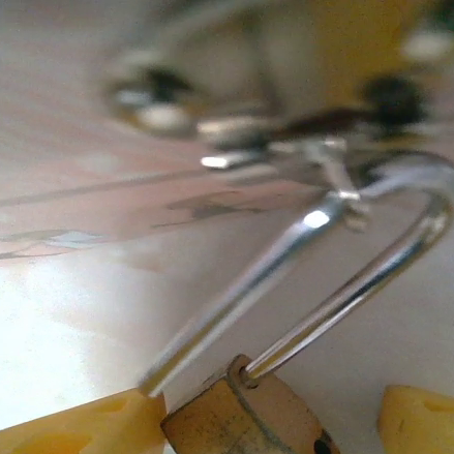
**How far do I need to slide sideways to line up with the padlock @ (249, 440) (centimetres)?**
From here, 0.6 cm to the left.

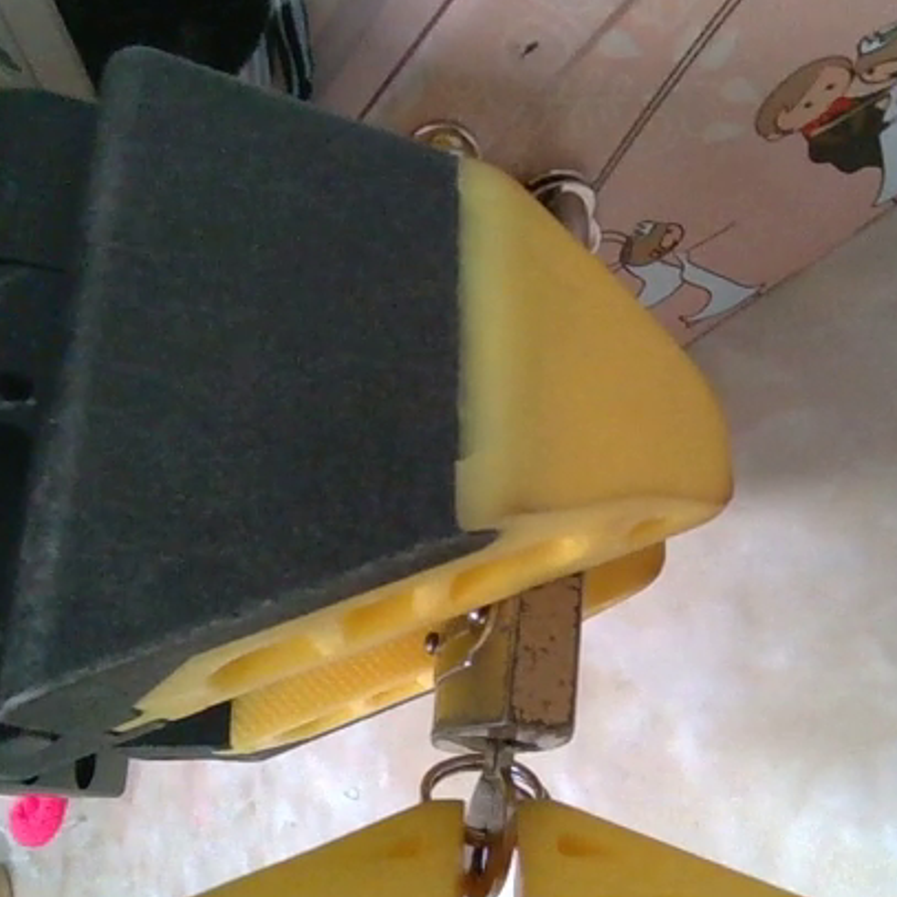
**How far do I need to slide sideways to line up with the small brass padlock @ (523, 662) (centimetres)?**
From here, 0.4 cm to the right.

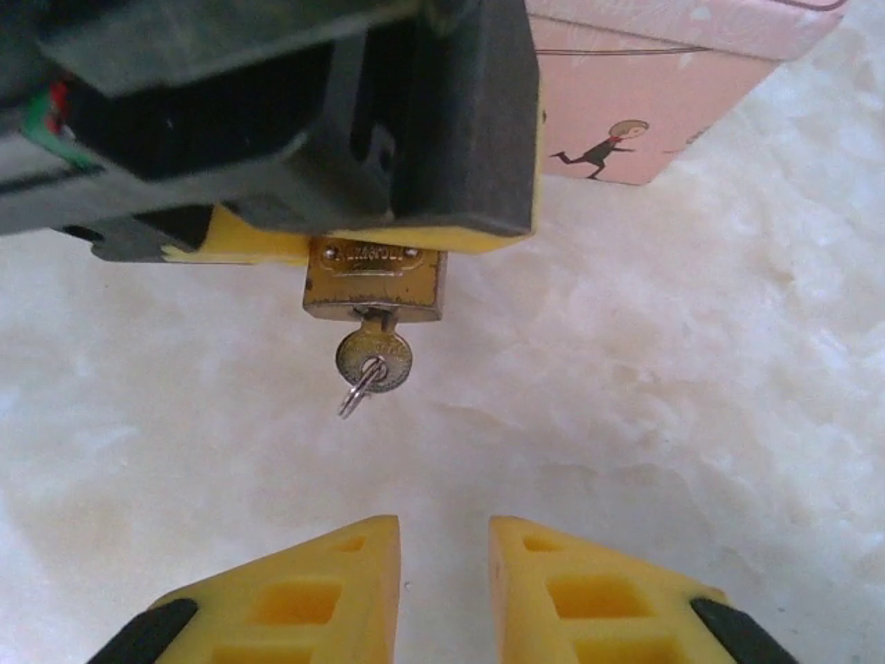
**How far do I need to slide sideways to line up with the padlock @ (375, 284) (centimetres)?**
From here, 1.4 cm to the left.

